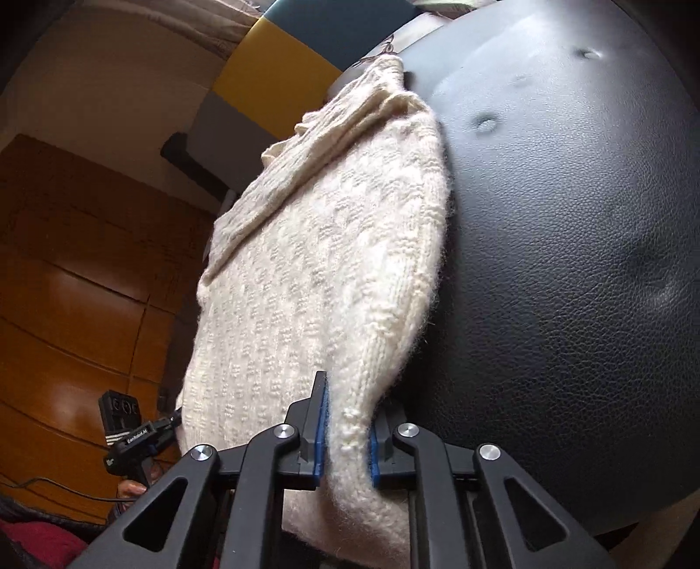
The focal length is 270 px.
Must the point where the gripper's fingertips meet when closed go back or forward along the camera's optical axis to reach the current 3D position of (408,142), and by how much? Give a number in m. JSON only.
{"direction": "forward", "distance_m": 0.027}

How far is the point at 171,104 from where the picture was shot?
0.86 metres

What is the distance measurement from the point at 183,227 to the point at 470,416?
1.82 m

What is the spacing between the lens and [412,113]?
0.17 meters

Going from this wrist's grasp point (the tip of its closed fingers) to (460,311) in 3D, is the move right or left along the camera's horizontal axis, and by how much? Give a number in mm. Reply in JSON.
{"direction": "right", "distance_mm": 47}

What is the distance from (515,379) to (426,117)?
0.18 metres

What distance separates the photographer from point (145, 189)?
1269 mm

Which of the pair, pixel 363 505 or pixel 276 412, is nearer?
pixel 363 505

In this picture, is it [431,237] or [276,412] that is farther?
[276,412]

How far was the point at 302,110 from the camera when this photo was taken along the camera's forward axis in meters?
0.80

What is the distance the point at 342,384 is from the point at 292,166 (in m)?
0.26

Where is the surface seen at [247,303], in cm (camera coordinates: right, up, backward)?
(-8.9, 0.2, -23.8)

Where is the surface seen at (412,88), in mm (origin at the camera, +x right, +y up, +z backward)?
(69, 217, -198)

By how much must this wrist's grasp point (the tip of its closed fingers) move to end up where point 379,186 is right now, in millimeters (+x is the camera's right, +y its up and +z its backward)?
(21, 112, -29)

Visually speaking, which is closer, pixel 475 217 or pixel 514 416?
pixel 514 416

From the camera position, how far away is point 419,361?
0.375ft

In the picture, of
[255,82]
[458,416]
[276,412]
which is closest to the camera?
[458,416]

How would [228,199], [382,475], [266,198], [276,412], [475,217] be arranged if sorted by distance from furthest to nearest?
[228,199] > [266,198] > [276,412] > [475,217] > [382,475]

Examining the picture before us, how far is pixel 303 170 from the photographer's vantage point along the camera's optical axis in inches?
9.90

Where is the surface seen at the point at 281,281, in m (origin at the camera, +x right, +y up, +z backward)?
(-0.049, 0.019, -0.207)

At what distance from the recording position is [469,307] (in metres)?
0.10

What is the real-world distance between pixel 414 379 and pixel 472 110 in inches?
6.80

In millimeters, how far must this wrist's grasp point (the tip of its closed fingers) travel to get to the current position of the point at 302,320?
54

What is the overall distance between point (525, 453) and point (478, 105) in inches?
7.72

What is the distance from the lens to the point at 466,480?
0.06 metres

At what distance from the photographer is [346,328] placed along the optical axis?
117 mm

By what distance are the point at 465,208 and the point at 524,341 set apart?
73 millimetres
